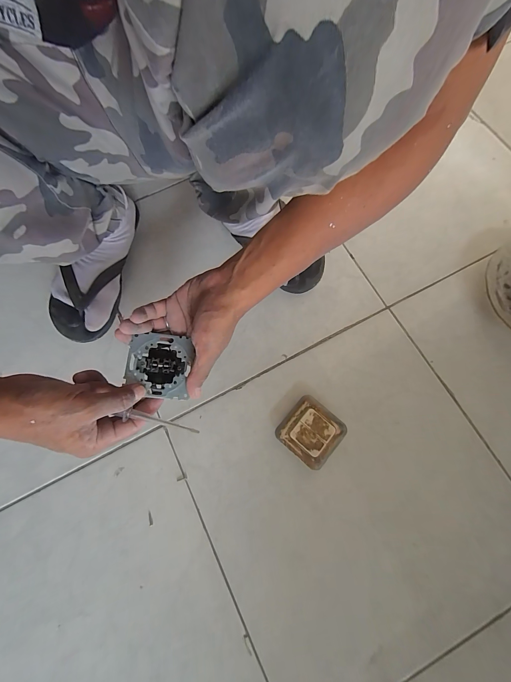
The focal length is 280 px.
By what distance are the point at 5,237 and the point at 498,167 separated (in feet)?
2.59

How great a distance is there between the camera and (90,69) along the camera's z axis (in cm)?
22.9

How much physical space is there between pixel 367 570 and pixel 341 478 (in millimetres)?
109

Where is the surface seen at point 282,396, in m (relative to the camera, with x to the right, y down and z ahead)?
(0.042, 0.084, 0.430)

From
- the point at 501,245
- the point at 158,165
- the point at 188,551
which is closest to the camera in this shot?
the point at 158,165

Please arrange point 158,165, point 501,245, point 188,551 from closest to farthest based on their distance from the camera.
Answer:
1. point 158,165
2. point 188,551
3. point 501,245

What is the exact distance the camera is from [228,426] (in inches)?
16.64

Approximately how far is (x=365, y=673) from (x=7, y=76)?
677 millimetres

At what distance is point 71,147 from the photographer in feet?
0.89

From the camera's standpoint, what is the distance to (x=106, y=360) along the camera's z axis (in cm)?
45.7

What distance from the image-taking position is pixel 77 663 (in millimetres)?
346

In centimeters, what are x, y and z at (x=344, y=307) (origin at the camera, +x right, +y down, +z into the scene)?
(15.0, -5.5, 47.1)

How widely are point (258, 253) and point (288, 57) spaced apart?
0.18 meters

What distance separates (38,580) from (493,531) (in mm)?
606

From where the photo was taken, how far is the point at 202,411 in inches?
16.87

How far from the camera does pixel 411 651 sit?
1.105 ft

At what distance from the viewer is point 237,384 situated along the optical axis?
0.44m

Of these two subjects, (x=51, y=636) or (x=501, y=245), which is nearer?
(x=51, y=636)

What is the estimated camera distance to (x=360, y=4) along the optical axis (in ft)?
0.28

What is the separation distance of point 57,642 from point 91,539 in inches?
4.55

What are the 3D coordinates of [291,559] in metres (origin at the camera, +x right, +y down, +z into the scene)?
(0.048, 0.289, 0.370)

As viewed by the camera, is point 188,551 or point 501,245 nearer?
point 188,551

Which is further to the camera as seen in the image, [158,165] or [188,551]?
[188,551]
